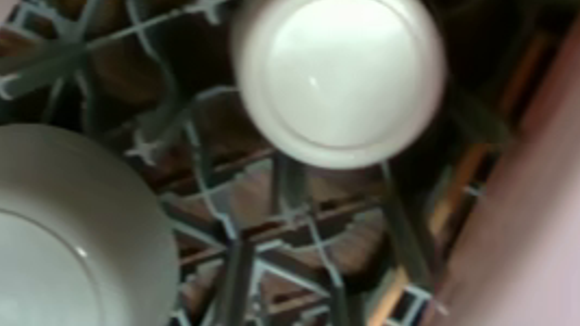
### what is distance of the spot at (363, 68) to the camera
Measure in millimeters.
197 mm

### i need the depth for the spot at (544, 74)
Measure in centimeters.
29.7 cm

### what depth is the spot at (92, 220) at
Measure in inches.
9.6 in

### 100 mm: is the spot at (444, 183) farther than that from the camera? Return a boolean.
true

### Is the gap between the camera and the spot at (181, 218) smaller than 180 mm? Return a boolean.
false

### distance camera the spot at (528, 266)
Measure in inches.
5.5 in

